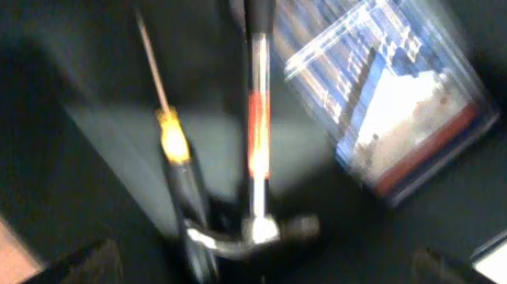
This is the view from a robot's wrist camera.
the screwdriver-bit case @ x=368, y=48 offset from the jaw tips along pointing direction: 4.5 inches
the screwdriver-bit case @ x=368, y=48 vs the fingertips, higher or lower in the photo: higher
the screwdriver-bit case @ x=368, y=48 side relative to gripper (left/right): right
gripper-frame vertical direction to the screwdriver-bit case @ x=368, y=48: up
